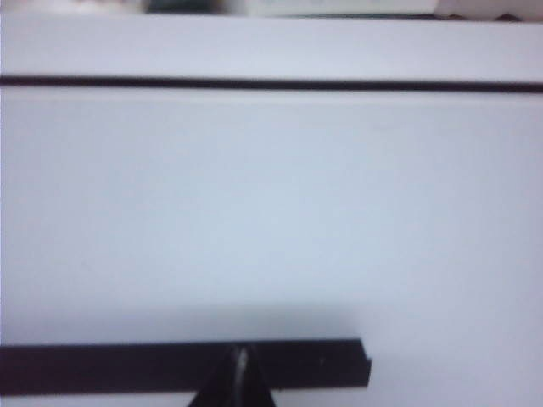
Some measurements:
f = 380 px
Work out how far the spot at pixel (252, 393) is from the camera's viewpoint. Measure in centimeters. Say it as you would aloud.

Eight centimetres.

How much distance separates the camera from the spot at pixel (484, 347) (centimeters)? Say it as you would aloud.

Eighteen centimetres.

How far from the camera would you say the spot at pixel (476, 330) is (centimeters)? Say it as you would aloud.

Eighteen centimetres.

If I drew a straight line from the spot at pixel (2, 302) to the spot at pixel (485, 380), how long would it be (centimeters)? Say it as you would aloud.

Twenty-one centimetres.

